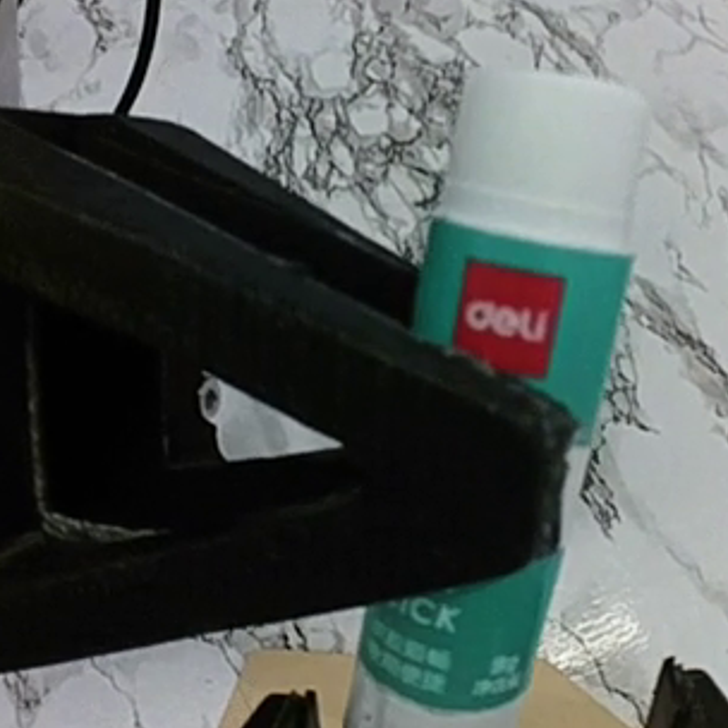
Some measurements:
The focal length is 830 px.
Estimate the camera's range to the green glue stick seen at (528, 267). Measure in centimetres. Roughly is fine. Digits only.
7
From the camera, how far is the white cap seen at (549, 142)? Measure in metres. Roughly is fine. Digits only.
0.07
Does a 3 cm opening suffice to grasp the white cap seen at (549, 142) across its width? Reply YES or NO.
YES
